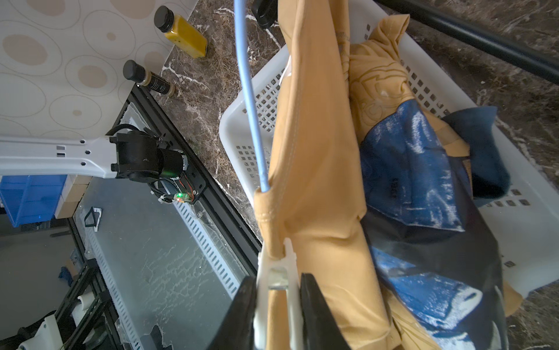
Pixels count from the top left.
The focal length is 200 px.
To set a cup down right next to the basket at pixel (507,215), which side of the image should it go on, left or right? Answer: Right.
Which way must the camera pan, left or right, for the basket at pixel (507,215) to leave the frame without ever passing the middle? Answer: Left.
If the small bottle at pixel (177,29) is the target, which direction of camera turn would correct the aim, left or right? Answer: Left.
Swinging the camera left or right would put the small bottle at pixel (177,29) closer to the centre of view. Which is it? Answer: Left.
